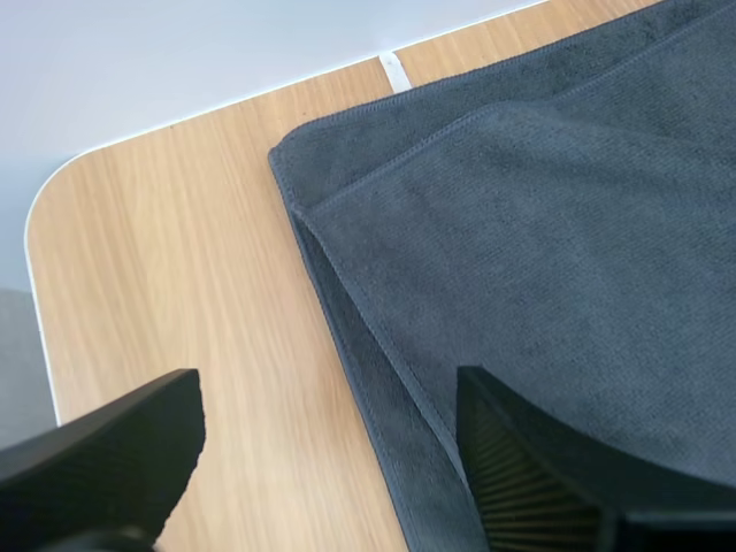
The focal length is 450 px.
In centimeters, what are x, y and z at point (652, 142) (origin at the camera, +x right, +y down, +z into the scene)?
(14.4, -6.9, 23.1)

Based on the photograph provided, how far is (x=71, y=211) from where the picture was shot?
0.246m

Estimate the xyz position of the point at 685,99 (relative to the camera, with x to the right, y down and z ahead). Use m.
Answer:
(0.166, -0.093, 0.237)

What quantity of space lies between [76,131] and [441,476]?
254 millimetres

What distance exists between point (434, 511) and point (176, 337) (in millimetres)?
151

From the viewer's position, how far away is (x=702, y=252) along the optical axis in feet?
0.717

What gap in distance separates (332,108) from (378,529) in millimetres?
217

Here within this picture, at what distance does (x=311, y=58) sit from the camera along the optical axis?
0.792 ft

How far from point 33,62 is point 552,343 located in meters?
0.260

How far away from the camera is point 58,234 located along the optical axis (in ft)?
0.800

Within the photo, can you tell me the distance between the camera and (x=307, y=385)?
219mm

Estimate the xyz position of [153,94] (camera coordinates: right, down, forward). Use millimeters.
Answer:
(-114, -92, 227)

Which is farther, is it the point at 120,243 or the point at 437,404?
the point at 120,243

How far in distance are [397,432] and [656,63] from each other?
23.9 centimetres

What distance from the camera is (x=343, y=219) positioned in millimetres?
231

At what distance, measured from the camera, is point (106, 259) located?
239 mm

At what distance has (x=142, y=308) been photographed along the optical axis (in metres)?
0.232

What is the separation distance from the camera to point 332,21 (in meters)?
0.222

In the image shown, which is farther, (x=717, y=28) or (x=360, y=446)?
(x=717, y=28)

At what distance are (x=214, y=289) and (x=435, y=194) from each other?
12.5 cm

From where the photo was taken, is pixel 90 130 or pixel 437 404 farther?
pixel 90 130
